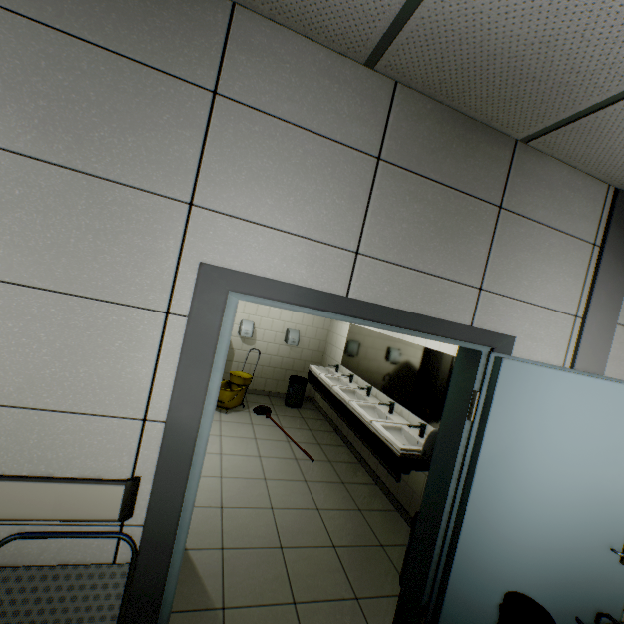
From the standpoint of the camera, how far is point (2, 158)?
3.95 feet

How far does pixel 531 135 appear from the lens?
5.84ft

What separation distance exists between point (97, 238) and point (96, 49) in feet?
2.38

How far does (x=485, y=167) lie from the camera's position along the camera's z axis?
5.93 ft

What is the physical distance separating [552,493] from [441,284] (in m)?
1.52

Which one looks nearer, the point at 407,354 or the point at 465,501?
the point at 465,501

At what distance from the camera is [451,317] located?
1.84m

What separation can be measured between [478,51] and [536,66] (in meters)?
0.25

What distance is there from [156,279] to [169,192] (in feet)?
1.23

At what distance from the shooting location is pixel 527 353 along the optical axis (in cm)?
202

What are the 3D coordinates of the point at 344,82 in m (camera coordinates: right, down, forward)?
(0.16, -1.11, 1.54)

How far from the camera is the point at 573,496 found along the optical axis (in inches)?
79.7

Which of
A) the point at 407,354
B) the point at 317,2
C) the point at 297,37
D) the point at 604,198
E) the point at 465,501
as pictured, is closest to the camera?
the point at 317,2

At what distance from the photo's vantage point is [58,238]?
4.18ft

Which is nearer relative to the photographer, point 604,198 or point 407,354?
point 604,198

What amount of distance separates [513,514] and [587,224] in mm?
1896

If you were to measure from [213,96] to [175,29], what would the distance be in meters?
0.28

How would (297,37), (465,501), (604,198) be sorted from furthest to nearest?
(604,198)
(465,501)
(297,37)

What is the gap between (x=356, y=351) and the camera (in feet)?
18.0

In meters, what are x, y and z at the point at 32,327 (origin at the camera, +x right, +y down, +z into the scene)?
(-1.11, 0.06, 1.28)

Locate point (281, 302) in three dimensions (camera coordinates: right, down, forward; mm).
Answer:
(-148, -48, 1527)

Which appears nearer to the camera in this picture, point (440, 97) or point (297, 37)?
point (297, 37)

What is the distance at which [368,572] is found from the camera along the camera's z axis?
2.70m
